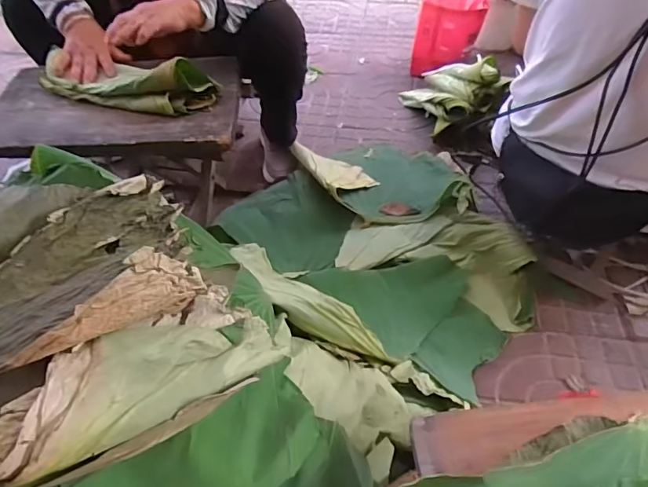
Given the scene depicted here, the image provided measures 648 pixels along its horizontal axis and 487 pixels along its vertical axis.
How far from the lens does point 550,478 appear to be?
1.443 ft

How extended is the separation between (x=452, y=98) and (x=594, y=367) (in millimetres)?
715

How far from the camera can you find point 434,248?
94.4 cm

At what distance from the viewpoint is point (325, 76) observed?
1.533 meters

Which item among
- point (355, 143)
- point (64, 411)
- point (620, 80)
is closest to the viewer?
point (64, 411)

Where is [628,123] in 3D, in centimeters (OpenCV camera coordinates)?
(40.8, -16.0, 64.6)

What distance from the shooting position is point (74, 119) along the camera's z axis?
819 mm

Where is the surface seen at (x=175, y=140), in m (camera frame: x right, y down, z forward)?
(-0.235, -0.162, 0.762)

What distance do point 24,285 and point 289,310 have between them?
315 mm

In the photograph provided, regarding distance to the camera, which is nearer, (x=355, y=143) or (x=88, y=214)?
(x=88, y=214)

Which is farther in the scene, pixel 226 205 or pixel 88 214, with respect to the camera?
pixel 226 205

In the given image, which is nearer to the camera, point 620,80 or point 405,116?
point 620,80

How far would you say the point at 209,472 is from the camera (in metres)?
0.433

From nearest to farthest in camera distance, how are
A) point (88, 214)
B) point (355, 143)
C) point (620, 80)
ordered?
point (88, 214), point (620, 80), point (355, 143)

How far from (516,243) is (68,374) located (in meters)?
0.761

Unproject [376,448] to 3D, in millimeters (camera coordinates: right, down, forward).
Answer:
(70, 276, 649)

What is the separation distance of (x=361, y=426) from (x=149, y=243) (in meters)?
0.367

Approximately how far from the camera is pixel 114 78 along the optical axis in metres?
0.893

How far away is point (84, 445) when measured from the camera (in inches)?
15.10

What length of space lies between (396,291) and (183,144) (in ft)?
1.450

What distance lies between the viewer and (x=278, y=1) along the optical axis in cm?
90.0

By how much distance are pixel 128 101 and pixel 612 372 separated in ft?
3.135

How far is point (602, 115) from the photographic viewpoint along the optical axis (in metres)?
0.634
